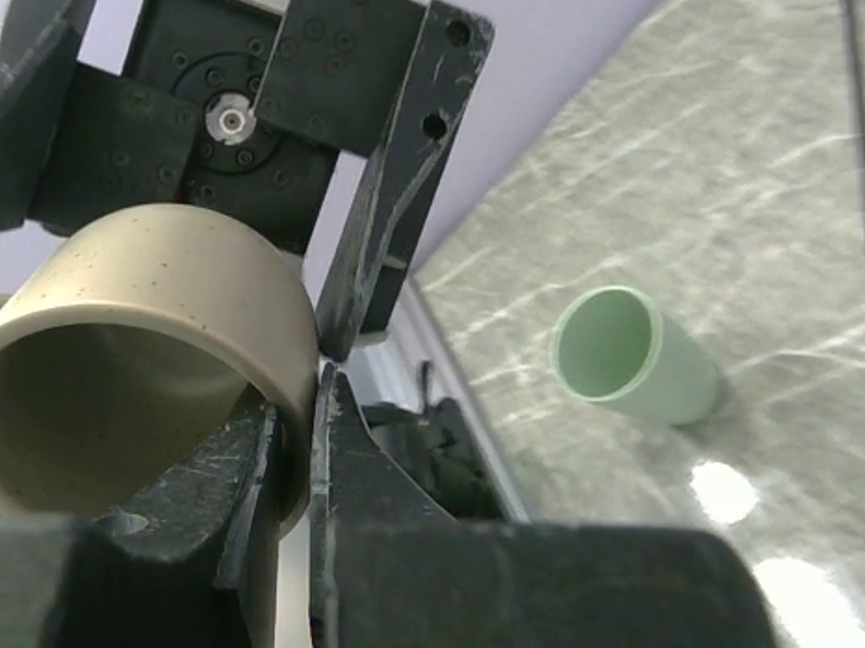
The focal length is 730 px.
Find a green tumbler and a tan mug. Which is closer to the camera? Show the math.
Green tumbler: pixel (620, 351), depth ≈ 51.1 cm
Tan mug: pixel (64, 390), depth ≈ 15.4 cm
Compare the depths: 15.4 < 51.1
Closer to the camera: tan mug
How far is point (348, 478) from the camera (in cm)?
8.9
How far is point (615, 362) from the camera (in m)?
0.513
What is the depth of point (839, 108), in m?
0.509
